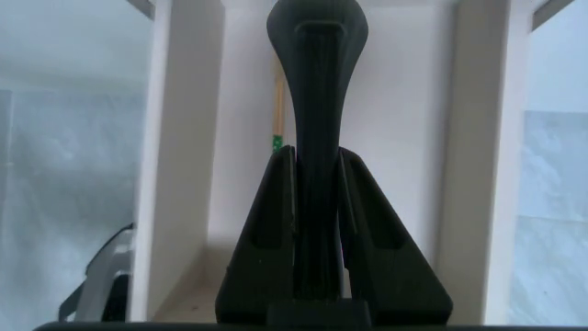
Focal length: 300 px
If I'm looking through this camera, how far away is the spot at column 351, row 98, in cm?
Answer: roughly 41.9 centimetres
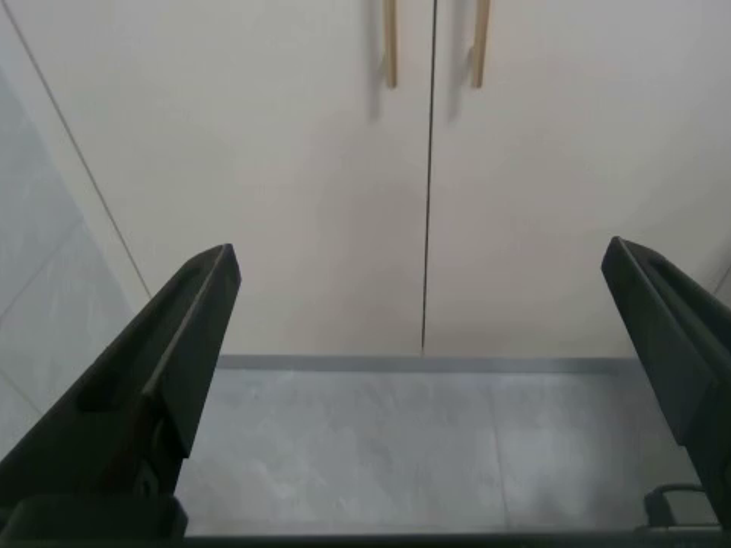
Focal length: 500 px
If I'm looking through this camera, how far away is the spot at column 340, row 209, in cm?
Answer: roughly 59.3 centimetres
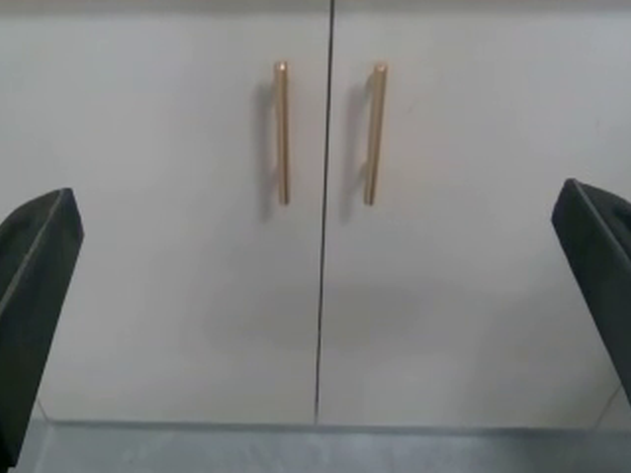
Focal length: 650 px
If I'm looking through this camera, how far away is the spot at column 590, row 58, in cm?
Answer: roughly 53.2 centimetres
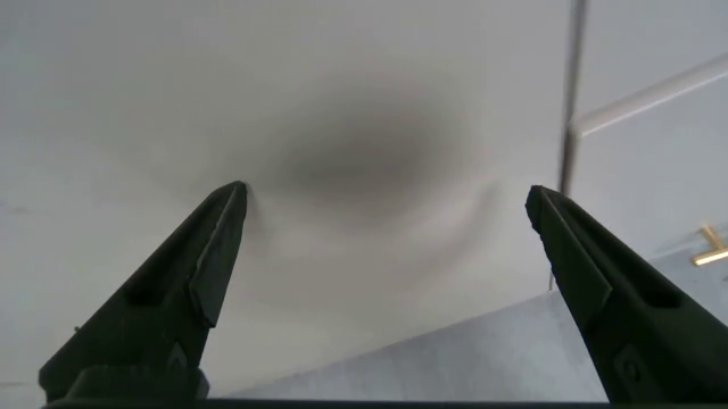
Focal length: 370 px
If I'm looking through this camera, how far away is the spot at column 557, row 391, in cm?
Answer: roughly 54.0 centimetres
